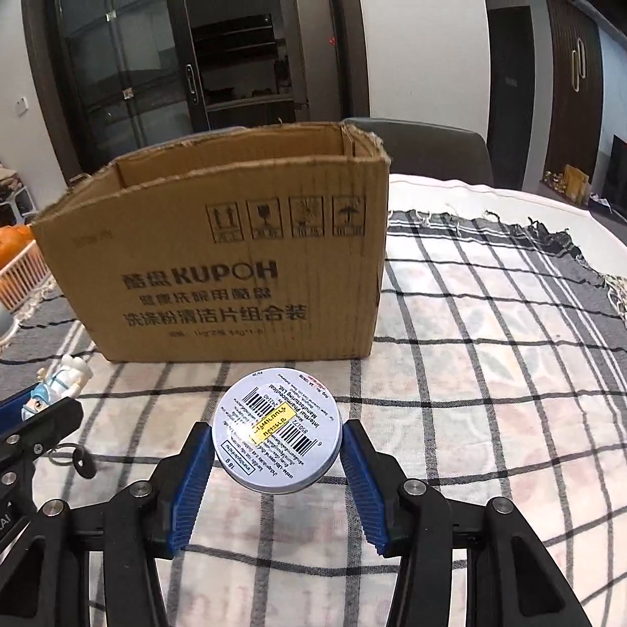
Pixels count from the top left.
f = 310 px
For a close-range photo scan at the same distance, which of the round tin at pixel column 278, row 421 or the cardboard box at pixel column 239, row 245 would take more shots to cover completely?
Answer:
the cardboard box
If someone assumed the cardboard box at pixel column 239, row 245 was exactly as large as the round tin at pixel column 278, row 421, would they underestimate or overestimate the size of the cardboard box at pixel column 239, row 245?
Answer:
underestimate
